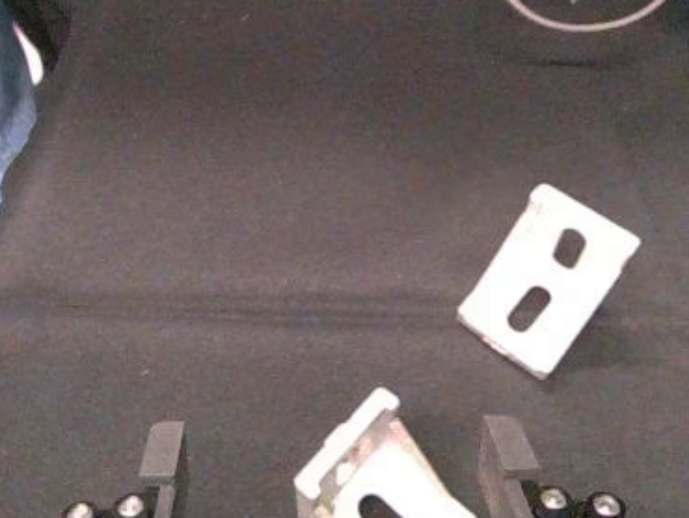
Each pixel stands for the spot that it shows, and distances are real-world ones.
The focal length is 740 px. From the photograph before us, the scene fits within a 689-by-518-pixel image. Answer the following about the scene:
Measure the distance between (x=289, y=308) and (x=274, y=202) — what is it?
1.89 inches

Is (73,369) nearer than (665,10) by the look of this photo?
Yes

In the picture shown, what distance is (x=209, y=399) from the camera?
24.3 cm

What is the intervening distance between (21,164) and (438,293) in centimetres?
17.8

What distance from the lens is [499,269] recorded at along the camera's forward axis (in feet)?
0.85

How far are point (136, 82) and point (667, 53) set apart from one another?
0.806ft

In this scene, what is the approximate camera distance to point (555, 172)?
0.30m

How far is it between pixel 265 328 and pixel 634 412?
123mm

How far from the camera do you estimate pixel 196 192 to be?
0.29 metres

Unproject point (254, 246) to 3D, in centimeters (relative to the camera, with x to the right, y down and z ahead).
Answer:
(-3.4, -0.5, 27.7)

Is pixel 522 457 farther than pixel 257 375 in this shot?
No

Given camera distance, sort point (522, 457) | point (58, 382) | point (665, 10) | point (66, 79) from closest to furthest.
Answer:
point (522, 457), point (58, 382), point (66, 79), point (665, 10)

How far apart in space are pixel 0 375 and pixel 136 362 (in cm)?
4.6

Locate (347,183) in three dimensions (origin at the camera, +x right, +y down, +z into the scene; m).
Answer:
(0.001, -0.031, 0.296)

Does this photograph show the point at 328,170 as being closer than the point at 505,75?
Yes

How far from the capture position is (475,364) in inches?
10.04

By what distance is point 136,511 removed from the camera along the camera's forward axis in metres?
0.14

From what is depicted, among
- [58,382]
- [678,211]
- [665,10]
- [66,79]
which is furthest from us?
[665,10]

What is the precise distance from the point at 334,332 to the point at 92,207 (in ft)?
0.36

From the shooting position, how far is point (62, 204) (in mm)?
284

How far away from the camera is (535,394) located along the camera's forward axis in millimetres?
250

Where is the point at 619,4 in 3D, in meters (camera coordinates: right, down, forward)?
(0.135, -0.125, 0.362)

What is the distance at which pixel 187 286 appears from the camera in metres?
0.27
